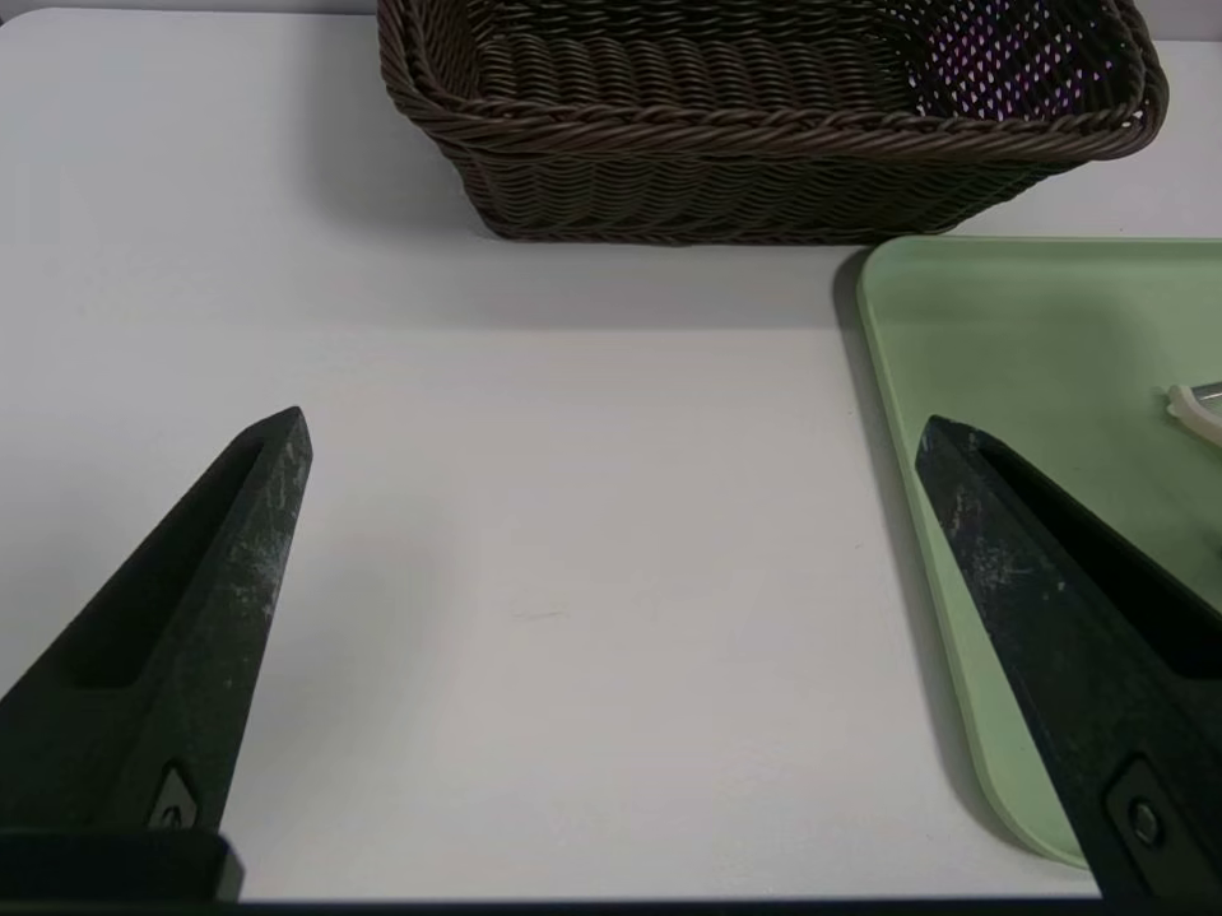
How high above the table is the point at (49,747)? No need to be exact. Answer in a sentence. Its height is 22 centimetres.
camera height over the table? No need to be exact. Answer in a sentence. It's 30 centimetres up.
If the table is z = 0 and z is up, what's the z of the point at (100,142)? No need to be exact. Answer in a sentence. Its height is 0 centimetres.
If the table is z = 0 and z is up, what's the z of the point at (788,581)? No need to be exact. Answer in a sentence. Its height is 0 centimetres.
